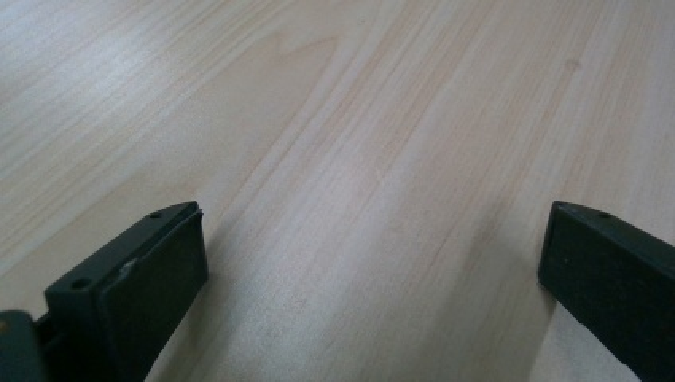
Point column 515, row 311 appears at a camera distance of 0.094 m.
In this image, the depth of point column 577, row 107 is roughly 0.125 m.
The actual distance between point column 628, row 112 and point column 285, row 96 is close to 0.124 m.
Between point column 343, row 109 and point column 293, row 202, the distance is 0.040 m.
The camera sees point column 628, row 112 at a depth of 0.124 m.
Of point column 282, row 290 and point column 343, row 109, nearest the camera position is point column 282, row 290.
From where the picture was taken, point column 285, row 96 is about 0.127 m away.
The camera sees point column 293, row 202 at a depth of 0.108 m.
